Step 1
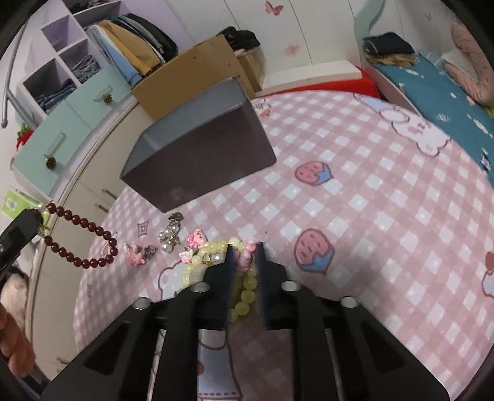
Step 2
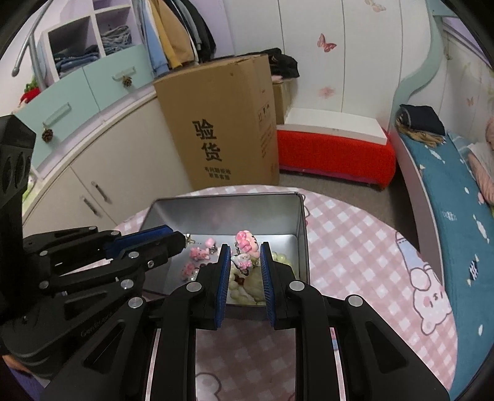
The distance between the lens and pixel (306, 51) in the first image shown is 95.5 centimeters.
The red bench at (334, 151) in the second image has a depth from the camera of 99.6 centimeters.
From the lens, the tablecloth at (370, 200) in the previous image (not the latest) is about 11.5 centimeters away.
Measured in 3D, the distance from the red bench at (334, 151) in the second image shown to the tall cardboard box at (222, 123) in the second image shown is 67.0 centimeters.
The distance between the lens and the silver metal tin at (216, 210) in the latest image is 18.2 centimeters.
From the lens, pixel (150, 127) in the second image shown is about 75.0 centimeters away.
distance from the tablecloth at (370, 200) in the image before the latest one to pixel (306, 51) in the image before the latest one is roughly 140.2 centimeters
